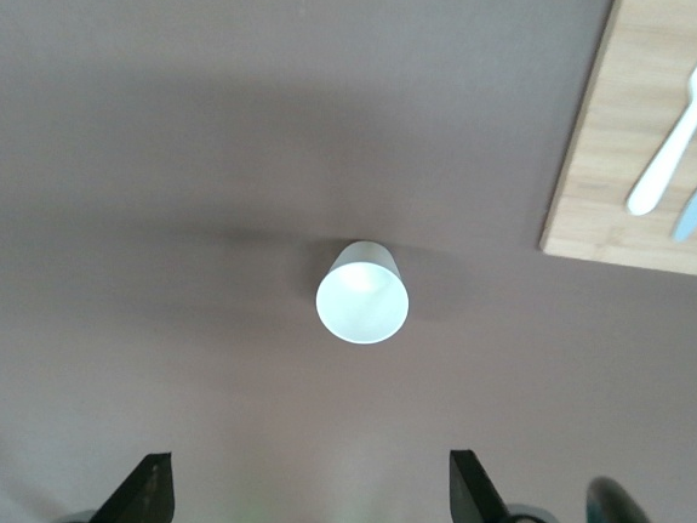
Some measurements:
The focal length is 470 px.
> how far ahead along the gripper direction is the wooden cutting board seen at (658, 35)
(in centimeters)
21.4 cm
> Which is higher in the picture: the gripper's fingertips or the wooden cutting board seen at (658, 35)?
The wooden cutting board seen at (658, 35)
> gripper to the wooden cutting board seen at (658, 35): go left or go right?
Right
